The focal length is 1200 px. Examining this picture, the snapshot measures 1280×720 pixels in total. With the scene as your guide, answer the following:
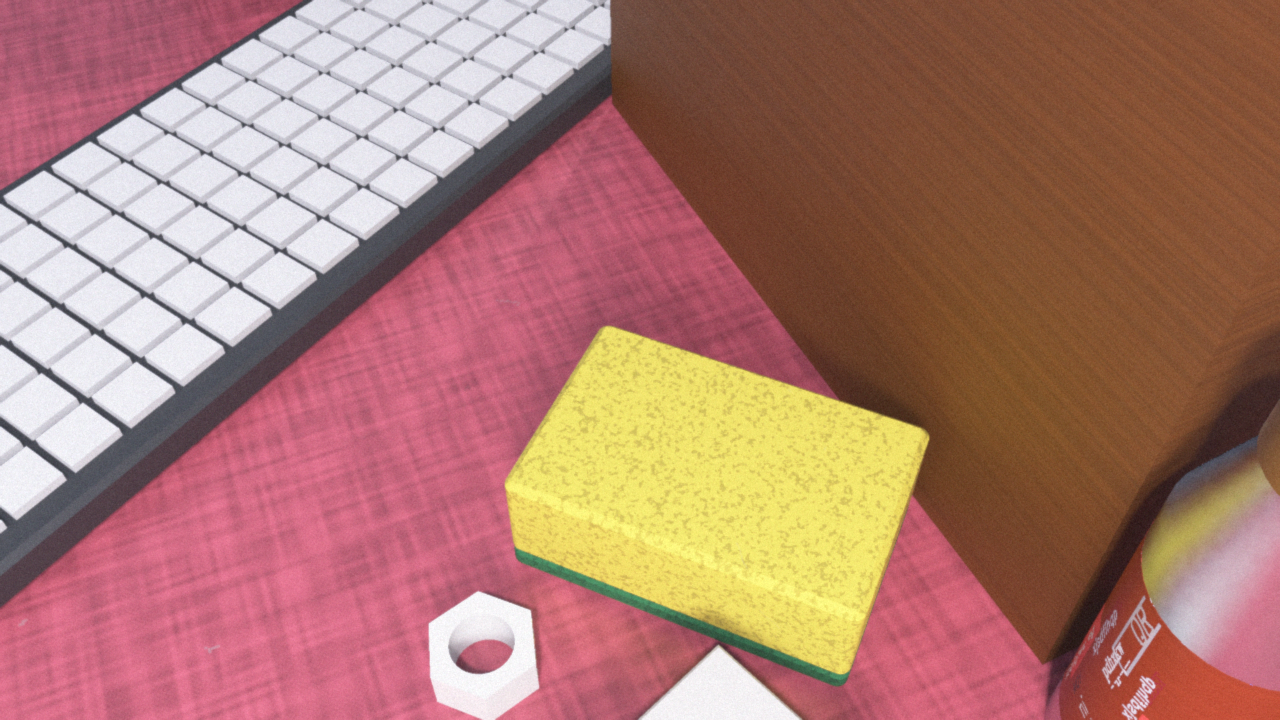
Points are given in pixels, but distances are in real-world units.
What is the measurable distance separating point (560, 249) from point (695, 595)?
15.1 cm

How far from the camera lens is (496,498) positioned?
0.34 meters

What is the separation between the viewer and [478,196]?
0.42 m

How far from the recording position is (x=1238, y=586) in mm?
213

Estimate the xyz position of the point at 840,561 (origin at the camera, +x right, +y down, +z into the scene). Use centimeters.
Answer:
(4.8, 4.8, 28.7)

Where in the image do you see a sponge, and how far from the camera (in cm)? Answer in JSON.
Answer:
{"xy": [717, 500], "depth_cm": 29.8}

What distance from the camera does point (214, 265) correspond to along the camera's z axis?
38.1 cm

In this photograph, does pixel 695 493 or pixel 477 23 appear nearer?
pixel 695 493

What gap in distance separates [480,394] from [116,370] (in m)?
0.11

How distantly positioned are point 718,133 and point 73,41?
11.15 inches

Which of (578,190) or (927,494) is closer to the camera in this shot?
(927,494)

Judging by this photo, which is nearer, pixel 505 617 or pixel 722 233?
pixel 505 617

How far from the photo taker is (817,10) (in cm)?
30.1

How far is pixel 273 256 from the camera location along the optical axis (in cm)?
38.8

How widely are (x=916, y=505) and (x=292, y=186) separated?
23.1 cm

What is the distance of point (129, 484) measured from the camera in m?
0.34

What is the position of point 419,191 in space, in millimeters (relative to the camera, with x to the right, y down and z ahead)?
(-74, -57, 405)

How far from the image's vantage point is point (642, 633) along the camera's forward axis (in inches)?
12.42
